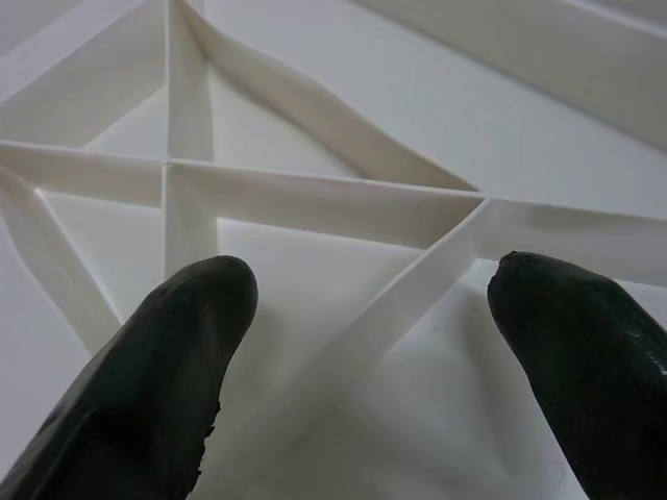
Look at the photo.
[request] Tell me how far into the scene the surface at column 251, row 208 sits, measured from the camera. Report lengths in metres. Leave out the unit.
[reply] 0.132
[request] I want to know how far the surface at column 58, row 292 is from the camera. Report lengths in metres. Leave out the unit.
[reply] 0.127
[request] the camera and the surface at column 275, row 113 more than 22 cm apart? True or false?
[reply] False
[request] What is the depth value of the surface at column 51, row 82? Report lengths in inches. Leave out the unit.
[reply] 5.8
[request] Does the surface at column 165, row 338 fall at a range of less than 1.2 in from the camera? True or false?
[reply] False
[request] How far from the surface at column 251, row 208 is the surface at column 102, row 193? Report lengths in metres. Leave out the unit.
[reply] 0.057
